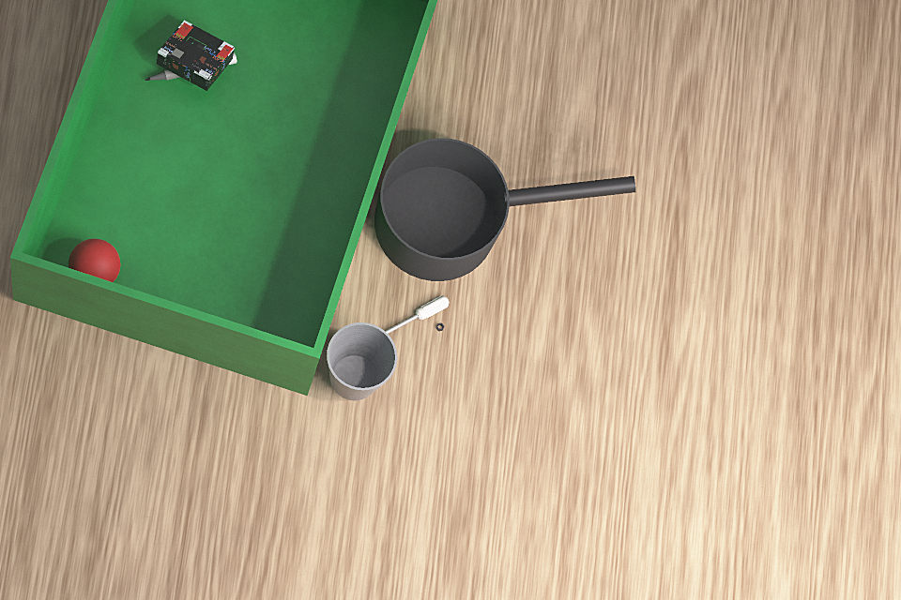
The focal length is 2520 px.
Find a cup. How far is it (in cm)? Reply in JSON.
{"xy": [360, 360], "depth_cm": 330.0}
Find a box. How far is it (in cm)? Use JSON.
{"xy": [195, 55], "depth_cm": 334.6}
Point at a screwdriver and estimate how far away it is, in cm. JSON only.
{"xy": [424, 311], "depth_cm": 332.0}
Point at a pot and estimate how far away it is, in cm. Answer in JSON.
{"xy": [457, 206], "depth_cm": 338.6}
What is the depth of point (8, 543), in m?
3.164
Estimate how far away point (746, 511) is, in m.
3.315
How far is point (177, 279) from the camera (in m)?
3.300
